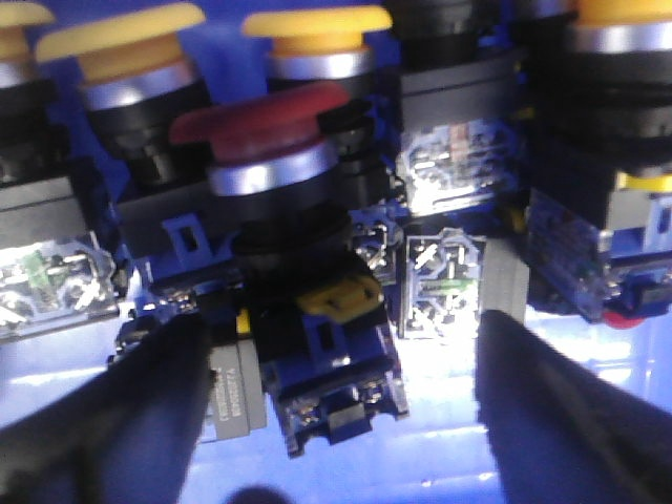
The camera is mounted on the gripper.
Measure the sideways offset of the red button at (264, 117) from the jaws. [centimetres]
1.4 centimetres left
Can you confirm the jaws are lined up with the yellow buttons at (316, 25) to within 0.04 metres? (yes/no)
no
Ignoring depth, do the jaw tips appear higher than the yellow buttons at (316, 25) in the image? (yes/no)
no
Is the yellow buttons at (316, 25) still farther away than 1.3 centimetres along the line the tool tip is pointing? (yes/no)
yes
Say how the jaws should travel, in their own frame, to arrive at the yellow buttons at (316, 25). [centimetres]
0.4 centimetres left, 7.4 centimetres up, 3.1 centimetres forward
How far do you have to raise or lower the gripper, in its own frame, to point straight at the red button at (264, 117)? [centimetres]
5.7 centimetres up
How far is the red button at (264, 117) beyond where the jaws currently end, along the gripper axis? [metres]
~0.007 metres
